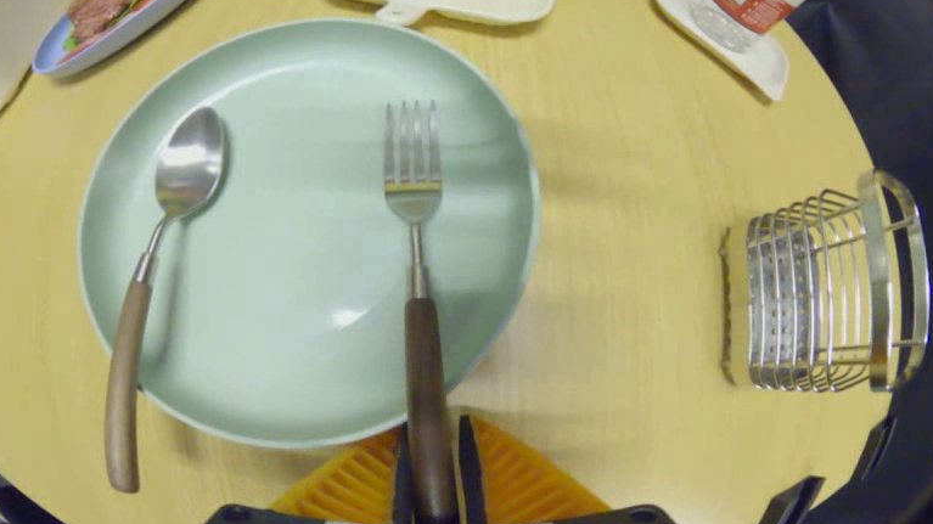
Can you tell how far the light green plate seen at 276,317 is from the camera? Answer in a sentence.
The depth of the light green plate seen at 276,317 is 14.8 centimetres.
